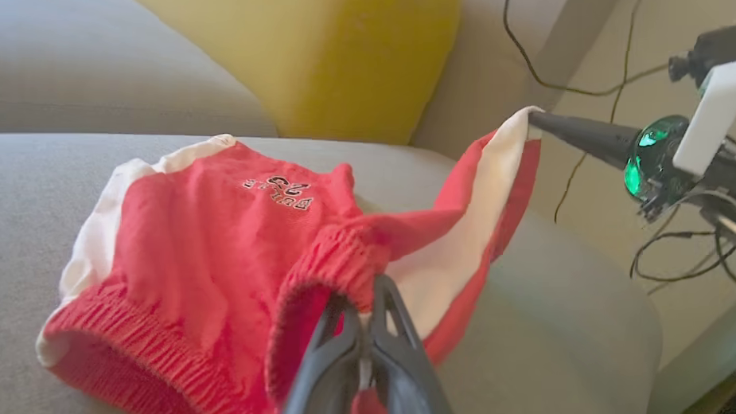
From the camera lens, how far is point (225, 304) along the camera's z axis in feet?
0.517

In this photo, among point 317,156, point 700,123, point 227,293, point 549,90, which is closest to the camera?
point 227,293

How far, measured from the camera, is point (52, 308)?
0.576ft

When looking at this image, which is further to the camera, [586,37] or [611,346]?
[586,37]

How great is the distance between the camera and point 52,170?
0.879ft

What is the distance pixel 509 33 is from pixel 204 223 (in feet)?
2.484

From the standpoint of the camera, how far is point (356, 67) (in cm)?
72.2

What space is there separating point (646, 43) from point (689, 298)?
523mm

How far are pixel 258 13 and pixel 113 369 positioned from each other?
744 mm

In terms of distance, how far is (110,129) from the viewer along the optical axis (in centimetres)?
50.0

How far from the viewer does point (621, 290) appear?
53.4 centimetres

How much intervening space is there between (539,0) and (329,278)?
826 millimetres

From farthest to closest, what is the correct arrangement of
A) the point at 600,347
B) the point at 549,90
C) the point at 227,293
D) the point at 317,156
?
the point at 549,90, the point at 317,156, the point at 600,347, the point at 227,293

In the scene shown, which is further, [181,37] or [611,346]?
[181,37]

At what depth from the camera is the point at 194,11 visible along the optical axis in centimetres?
88.9

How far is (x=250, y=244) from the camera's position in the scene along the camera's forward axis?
0.193 metres

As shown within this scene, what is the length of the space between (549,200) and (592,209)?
9.7 centimetres

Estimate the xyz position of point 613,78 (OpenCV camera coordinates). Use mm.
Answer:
(519, -271, 849)

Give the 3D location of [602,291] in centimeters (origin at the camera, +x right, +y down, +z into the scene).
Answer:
(31.1, 11.2, 50.4)

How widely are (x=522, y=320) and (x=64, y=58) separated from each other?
0.632 m

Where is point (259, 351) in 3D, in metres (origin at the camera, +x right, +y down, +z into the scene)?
(-0.042, 0.056, 0.146)

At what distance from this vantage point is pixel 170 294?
151 millimetres

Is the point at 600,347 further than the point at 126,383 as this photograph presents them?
Yes
